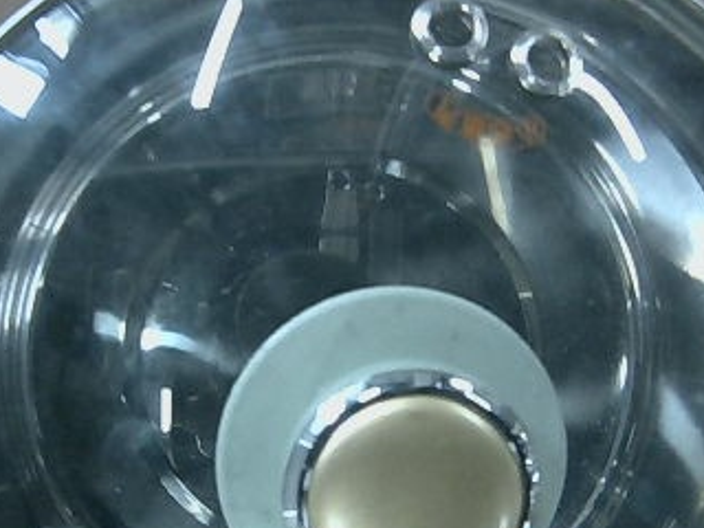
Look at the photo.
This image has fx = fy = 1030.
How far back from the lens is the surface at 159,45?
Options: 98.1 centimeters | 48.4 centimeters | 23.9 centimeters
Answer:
23.9 centimeters
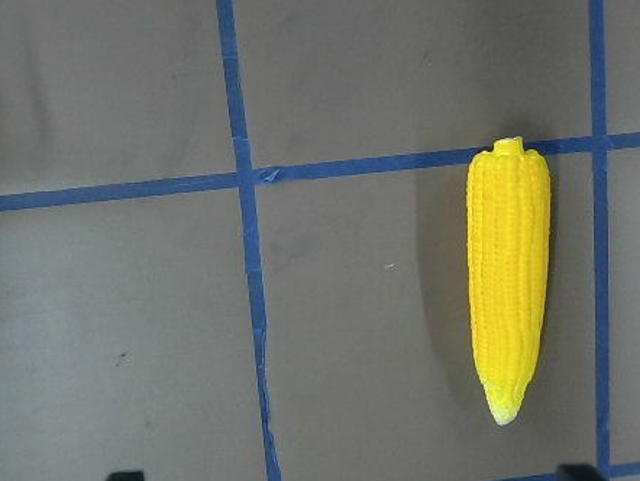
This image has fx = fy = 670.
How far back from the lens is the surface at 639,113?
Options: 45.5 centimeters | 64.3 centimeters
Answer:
45.5 centimeters
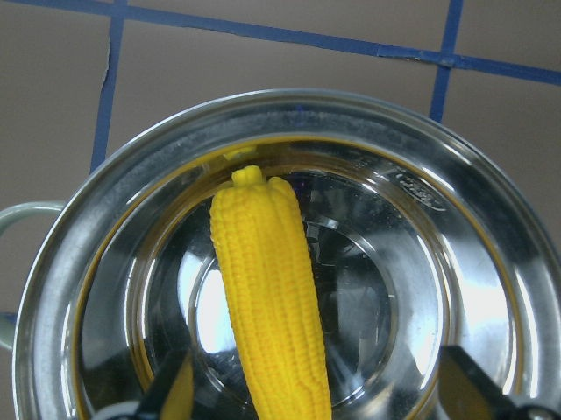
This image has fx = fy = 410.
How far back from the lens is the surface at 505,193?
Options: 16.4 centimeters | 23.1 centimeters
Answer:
16.4 centimeters
